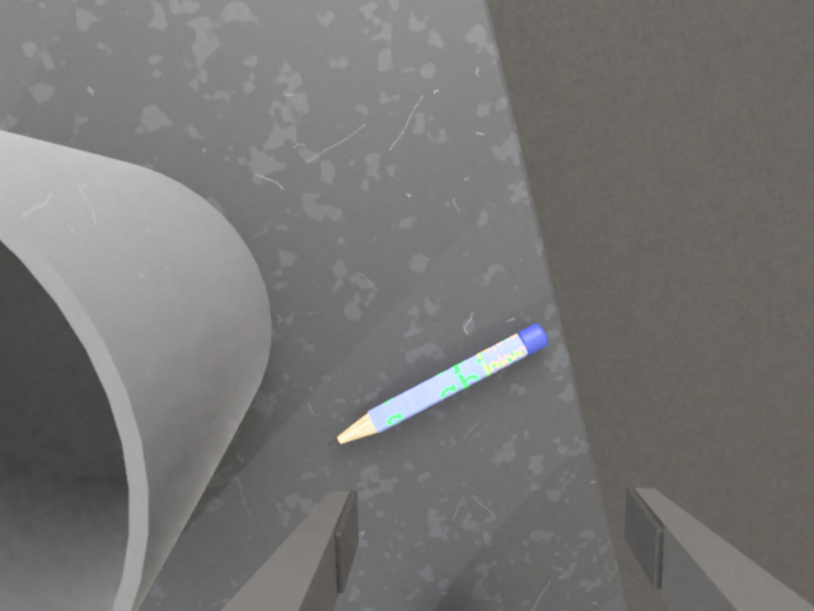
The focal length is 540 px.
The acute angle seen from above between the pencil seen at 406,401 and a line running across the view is 27 degrees.
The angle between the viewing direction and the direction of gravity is 11 degrees.
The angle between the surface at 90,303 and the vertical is 1 degree.
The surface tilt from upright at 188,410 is 1 degree.
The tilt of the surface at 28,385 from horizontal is 0 degrees.
